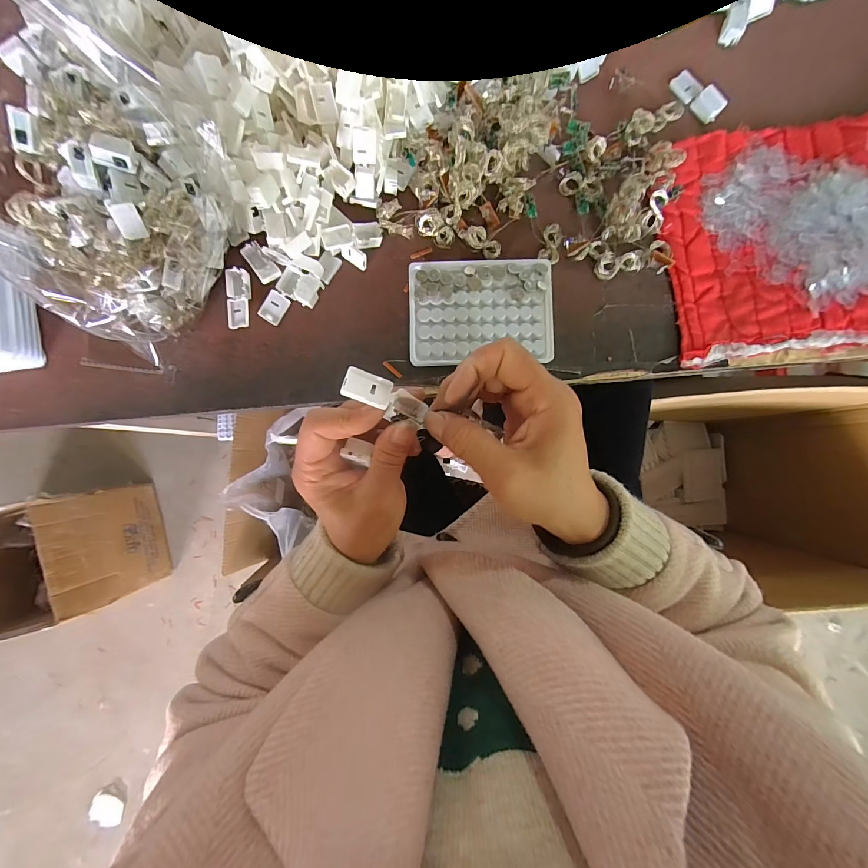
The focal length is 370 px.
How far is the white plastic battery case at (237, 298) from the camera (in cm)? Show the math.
Endpoints: (237, 267), (239, 329)
Physical size ≈ 5.9 cm
Size in pixels = sqrt((239 - 237)^2 + (329 - 267)^2) = 62 px
Distance = focal length * physical size / size in pixels = 370 * 5.9 / 62 = 35.2 cm
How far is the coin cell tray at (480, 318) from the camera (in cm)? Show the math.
Endpoints: (408, 313), (553, 313)
Physical size ≈ 13.4 cm
Size in pixels = 553 - 408 = 145 px
Distance = focal length * physical size / size in pixels = 370 * 13.4 / 145 = 34.2 cm
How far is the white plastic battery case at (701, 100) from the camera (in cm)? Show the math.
Endpoints: (676, 75), (718, 117)
Physical size ≈ 5.7 cm
Size in pixels = sqrt((718 - 676)^2 + (117 - 75)^2) = 59 px
Distance = focal length * physical size / size in pixels = 370 * 5.7 / 59 = 35.7 cm
